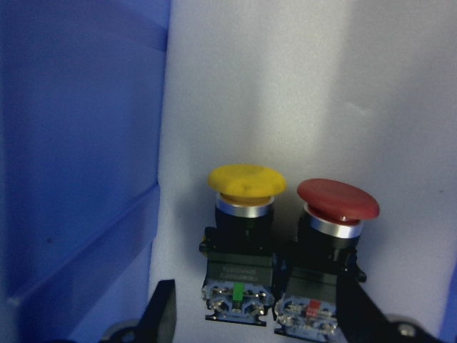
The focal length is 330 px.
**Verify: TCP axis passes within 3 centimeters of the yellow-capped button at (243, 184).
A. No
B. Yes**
A

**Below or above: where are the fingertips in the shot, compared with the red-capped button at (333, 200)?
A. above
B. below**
B

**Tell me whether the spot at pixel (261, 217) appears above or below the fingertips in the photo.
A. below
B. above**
B

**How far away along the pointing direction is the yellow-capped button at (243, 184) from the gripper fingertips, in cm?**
0.7 centimeters

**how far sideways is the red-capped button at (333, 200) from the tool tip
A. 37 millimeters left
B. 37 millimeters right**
B

